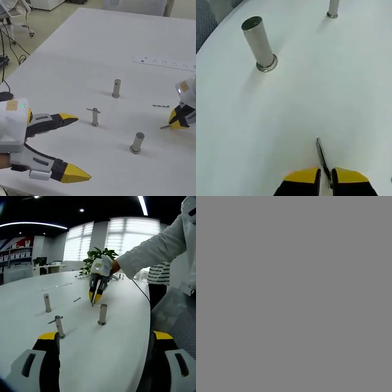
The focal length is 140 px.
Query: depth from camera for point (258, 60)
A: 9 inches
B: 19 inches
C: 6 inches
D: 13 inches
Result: C
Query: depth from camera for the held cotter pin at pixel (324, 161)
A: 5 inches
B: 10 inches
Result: A
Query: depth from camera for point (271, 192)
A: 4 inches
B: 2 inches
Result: A
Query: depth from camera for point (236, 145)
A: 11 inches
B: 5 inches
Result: B
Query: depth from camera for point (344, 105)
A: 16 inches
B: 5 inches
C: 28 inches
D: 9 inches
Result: B
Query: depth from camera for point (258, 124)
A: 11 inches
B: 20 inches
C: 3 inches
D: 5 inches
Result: D
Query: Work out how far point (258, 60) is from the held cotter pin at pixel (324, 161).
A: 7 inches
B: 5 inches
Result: B
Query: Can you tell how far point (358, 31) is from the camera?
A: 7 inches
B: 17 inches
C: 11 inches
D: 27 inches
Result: A
